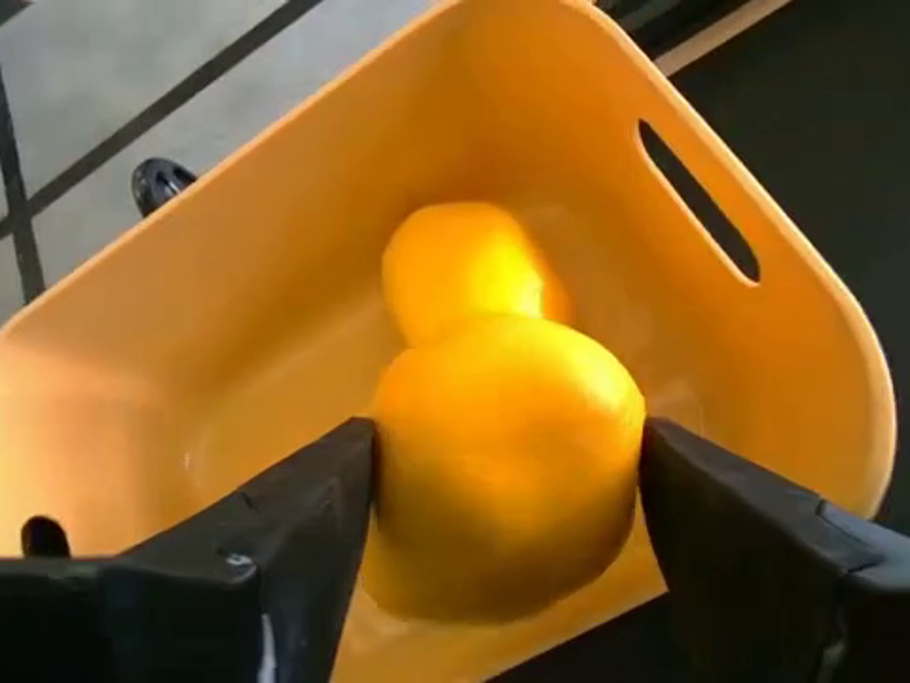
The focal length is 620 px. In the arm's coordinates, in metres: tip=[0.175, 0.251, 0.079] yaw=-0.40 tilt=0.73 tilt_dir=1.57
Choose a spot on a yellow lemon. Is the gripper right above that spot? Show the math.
Yellow lemon: at (499, 465)
Where the gripper would land: (500, 454)
Error right in the picture ≈ 0.004 m
Error up in the picture ≈ -0.004 m
Picture right, in the arm's axes = (cos(yaw), sin(yaw)) = (cos(-0.40), sin(-0.40)) = (0.921, -0.389)
Picture up, in the arm's axes = (-sin(yaw), cos(yaw)) = (0.389, 0.921)
Move = error right · picture right + error up · picture up = 0.004 · (0.921, -0.389) + (-0.004) · (0.389, 0.921) = (0.002, -0.005) m
Goal = tip + move = (0.175, 0.251) + (0.002, -0.005) = (0.177, 0.246) m
Distance to move = √(0.002² + (-0.005)²) = 0.005 m
Lined up (within 0.02 m)? 0.005 < 0.02, so yes
